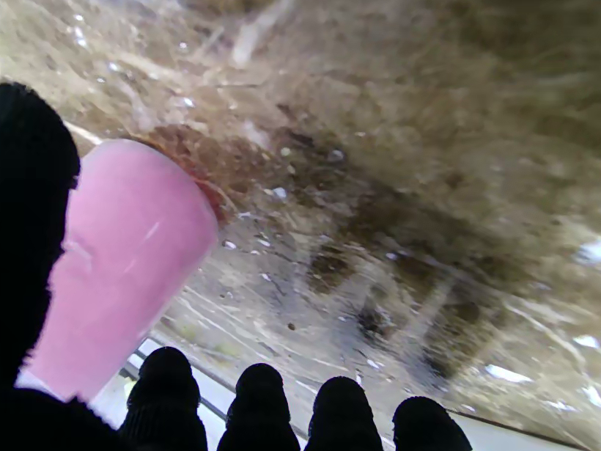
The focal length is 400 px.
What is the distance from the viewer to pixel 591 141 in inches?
2.72

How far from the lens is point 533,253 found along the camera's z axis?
0.301ft

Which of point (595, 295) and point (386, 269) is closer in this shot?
point (595, 295)

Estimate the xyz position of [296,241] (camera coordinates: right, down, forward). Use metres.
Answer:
(-0.002, 0.005, 0.135)

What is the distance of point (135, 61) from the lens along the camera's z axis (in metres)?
0.104

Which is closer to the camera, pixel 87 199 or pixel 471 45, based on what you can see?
pixel 471 45

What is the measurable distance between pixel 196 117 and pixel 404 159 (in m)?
0.058

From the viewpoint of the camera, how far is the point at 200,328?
0.311 meters

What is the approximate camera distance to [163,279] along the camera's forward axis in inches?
5.11

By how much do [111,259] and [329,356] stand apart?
4.99 inches

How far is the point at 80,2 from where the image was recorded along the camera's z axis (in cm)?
9.7

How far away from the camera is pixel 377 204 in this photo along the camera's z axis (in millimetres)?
103

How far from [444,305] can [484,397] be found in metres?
0.056

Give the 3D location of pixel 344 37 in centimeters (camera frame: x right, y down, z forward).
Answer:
(0.7, -3.3, 7.4)

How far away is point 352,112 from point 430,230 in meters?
0.035

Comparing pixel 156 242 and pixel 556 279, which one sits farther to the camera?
pixel 156 242

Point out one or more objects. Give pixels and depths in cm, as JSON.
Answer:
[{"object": "pink cup", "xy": [125, 261], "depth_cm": 11.8}]

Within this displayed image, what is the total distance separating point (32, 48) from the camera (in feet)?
0.402
